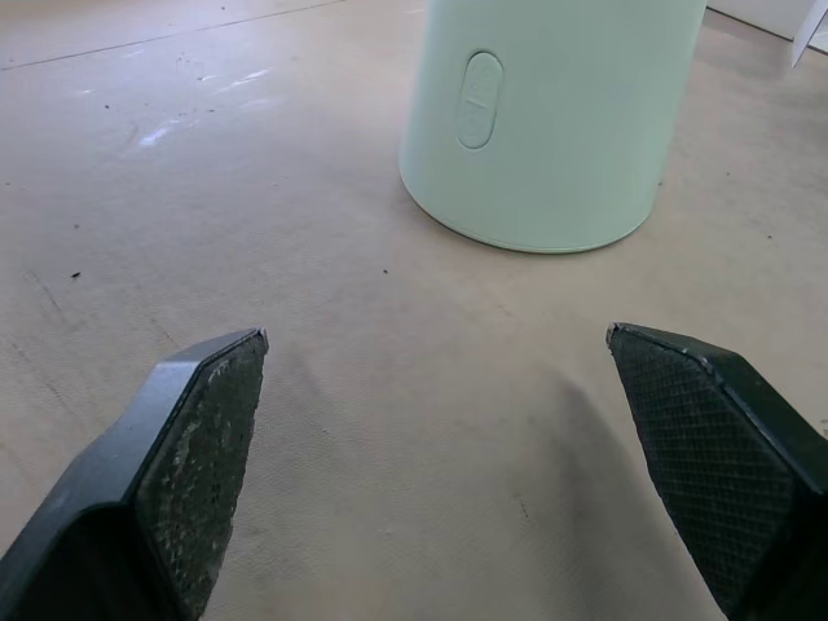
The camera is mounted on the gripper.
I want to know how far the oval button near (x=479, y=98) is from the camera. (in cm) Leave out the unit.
12.4
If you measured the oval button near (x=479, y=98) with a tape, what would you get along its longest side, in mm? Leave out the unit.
23
